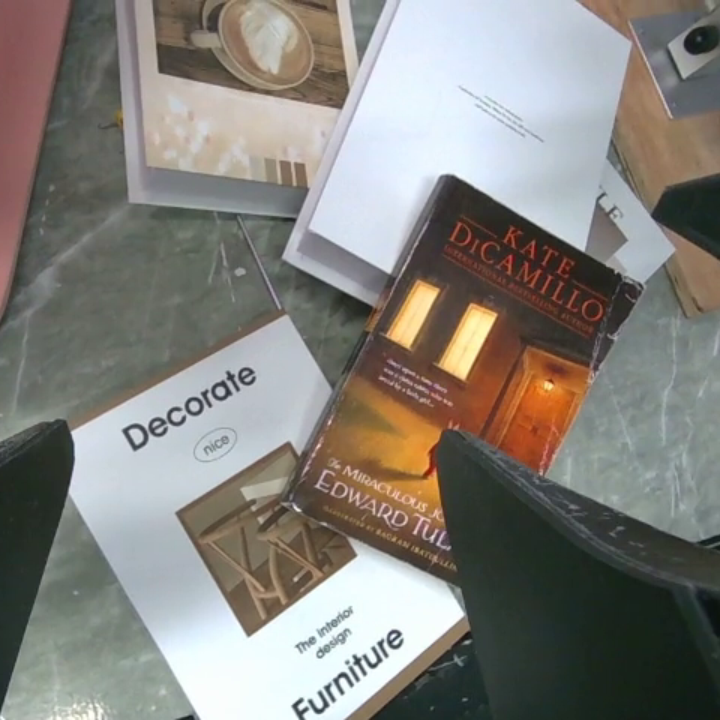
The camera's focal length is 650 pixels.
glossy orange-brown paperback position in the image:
(470, 375)
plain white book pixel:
(483, 135)
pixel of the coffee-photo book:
(243, 90)
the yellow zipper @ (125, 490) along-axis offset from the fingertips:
Not in frame
